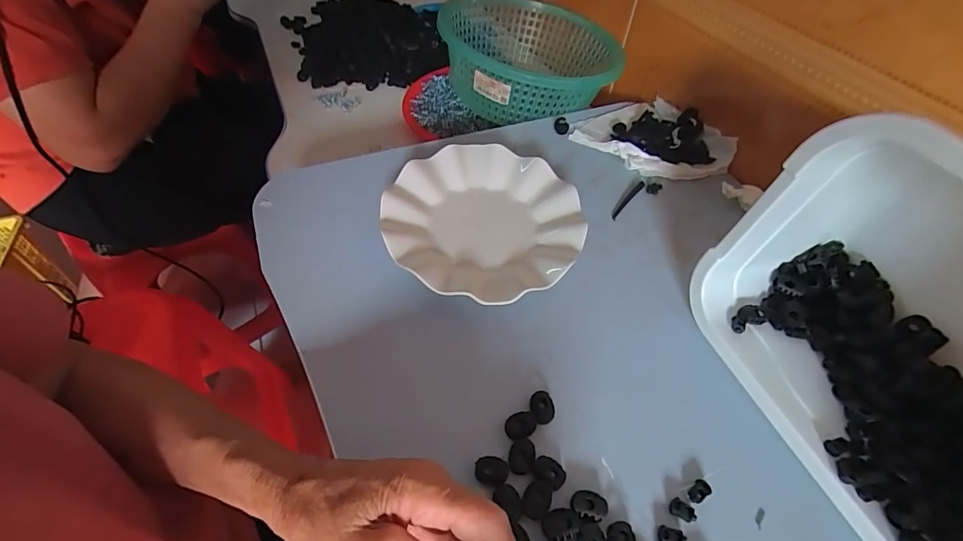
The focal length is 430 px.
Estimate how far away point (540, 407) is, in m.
0.31
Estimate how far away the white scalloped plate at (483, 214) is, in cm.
40.3
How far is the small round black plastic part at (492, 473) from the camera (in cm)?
28.3
